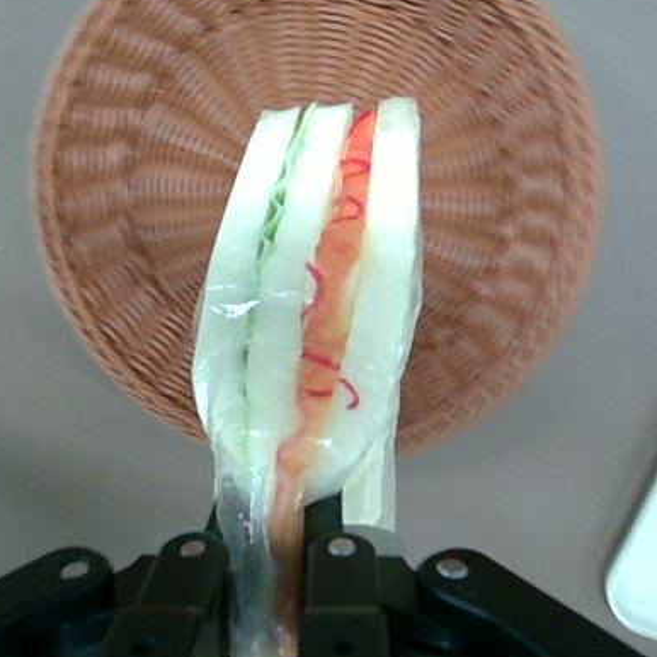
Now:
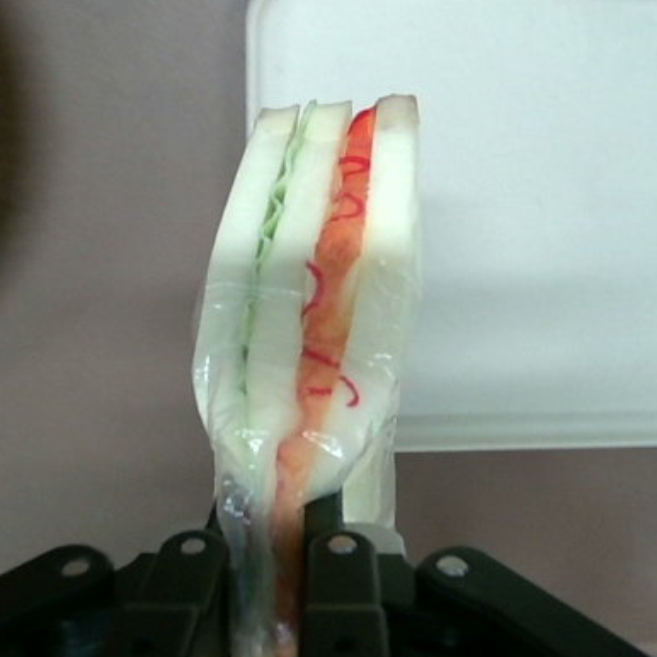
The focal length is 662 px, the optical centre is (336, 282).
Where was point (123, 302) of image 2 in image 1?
[541, 455]
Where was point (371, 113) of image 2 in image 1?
moved
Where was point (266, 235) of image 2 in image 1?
moved
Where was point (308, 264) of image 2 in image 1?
moved
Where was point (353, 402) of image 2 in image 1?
moved
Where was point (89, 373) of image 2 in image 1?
[487, 500]
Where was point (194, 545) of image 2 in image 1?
on the gripper
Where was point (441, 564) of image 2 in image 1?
on the gripper
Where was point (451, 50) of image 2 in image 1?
out of view
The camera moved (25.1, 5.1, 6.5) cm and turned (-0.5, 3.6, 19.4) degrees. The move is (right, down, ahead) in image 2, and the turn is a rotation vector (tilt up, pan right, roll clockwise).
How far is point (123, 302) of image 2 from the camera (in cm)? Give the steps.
Match in image 1: (541, 455)
Lens distortion: small
Corrected for the turn = (541, 455) rotated by (0.5, -3.6, -19.4) degrees = (540, 376)
Parallax in x = 540 - 123 = 417 px
Pixels from centre = 540 - 336 = 204 px
Depth = (focal length × move right - pixels from centre × move ahead) / parallax = (662 × 25.1 - 204 × 6.5) / 417 = (16616.2 - 1326) / 417 = 15290.2 / 417 = 36.7 cm
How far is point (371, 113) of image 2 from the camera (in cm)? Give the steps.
Match in image 1: it moved, so can't triangulate
Estimated depth ≈ 18.5 cm
